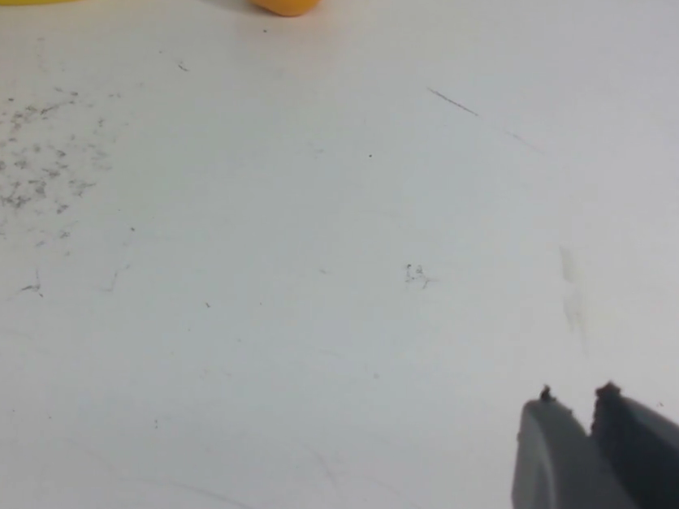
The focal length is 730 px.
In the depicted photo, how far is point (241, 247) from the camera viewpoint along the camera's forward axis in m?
0.301

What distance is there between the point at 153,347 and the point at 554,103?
0.835ft

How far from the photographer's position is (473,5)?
1.607 feet

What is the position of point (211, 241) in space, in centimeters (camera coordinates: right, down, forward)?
(-5.3, -0.5, 30.3)

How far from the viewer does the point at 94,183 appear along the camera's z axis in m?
0.325

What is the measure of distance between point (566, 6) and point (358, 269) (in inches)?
11.48

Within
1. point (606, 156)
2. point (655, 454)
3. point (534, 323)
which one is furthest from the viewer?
point (606, 156)

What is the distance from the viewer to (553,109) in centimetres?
39.7

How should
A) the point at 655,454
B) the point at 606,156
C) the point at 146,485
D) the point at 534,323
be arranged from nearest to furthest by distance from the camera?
the point at 655,454 → the point at 146,485 → the point at 534,323 → the point at 606,156

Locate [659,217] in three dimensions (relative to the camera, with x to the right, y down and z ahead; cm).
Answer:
(13.7, -1.6, 33.3)

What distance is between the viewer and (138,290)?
279mm

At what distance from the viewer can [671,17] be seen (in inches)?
19.21

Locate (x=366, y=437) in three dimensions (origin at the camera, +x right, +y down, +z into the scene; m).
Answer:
(0.009, 0.059, 0.237)

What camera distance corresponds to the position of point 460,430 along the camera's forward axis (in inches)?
9.52

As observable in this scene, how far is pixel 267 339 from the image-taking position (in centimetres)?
26.5

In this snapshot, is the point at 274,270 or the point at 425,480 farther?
the point at 274,270

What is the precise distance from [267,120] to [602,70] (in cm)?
19.5

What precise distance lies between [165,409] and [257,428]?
32 mm

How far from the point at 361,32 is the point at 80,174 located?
0.677 ft

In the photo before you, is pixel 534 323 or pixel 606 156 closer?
pixel 534 323

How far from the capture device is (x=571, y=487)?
0.093 metres

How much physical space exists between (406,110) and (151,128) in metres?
0.131
